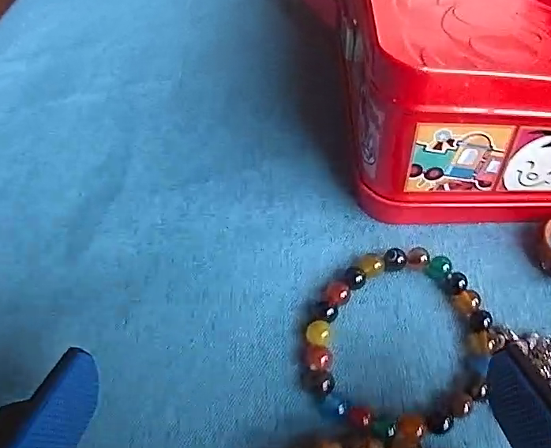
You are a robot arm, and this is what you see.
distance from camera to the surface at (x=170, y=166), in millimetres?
In this image, the depth of the surface at (x=170, y=166) is roughly 195 millimetres.
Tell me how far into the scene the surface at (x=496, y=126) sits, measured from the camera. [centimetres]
From the lens, the surface at (x=496, y=126) is about 13.3 centimetres away.
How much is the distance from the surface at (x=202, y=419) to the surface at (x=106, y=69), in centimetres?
The straight-line distance between the surface at (x=202, y=419) and the surface at (x=106, y=69) is 19.4 centimetres.
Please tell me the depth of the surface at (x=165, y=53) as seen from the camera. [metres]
The surface at (x=165, y=53) appears at a camera distance of 0.251 metres.
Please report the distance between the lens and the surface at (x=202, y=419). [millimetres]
From the viewpoint of this photo, the surface at (x=202, y=419) is 132 millimetres away.
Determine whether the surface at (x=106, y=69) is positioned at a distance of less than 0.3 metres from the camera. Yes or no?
Yes
